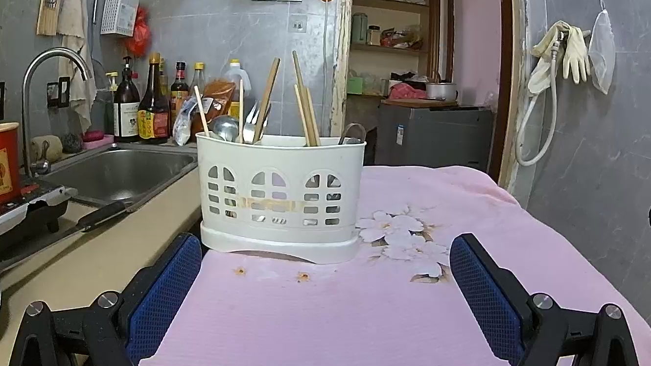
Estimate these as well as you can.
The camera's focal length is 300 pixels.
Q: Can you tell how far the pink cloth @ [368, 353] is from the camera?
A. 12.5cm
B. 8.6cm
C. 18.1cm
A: C.
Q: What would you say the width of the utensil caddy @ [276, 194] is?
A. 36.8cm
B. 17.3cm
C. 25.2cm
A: B.
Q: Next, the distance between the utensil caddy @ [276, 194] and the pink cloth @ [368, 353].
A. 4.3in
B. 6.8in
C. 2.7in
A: B.
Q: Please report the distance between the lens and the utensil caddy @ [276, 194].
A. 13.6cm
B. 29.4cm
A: B.
